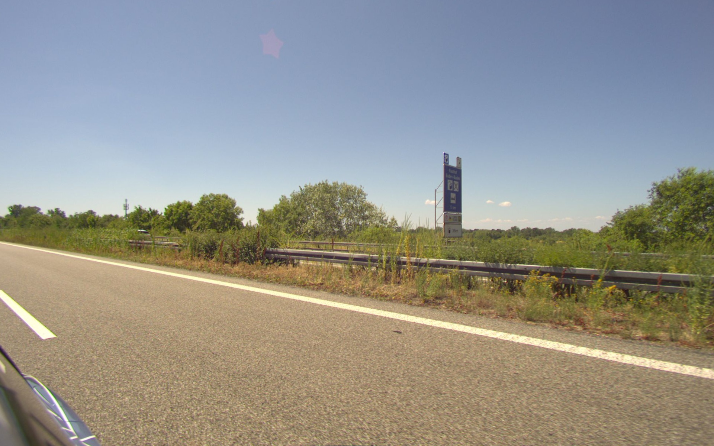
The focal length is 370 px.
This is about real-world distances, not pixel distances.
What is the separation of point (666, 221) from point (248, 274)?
30.3 meters

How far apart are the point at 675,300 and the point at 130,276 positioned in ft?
43.5

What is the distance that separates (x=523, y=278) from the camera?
23.5 ft

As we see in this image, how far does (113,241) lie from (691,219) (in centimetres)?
3837

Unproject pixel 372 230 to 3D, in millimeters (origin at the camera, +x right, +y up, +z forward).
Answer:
(2267, -966, 40518)

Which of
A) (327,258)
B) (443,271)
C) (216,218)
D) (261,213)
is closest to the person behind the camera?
(443,271)

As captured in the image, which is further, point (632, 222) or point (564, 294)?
point (632, 222)

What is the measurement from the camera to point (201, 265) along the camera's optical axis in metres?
13.2

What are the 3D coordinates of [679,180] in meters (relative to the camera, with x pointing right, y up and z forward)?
(25.20, 3.05, 28.53)

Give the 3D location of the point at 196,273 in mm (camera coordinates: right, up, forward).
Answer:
(-4990, -1623, 11922)

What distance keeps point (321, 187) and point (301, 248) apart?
4032cm

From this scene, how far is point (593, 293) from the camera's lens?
649 centimetres

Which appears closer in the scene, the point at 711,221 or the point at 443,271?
the point at 443,271

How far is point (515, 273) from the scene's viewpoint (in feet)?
23.9

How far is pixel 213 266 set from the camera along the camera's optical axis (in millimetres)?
13518

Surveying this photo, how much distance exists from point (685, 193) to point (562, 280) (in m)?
29.6

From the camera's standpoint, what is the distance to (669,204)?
28.4 m

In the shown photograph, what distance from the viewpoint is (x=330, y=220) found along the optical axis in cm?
5822

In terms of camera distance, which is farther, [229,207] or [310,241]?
[229,207]

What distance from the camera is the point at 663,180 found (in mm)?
29450

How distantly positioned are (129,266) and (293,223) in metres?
36.1

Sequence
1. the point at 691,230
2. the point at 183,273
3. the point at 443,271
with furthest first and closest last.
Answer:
the point at 691,230
the point at 183,273
the point at 443,271

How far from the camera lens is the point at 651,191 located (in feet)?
98.1
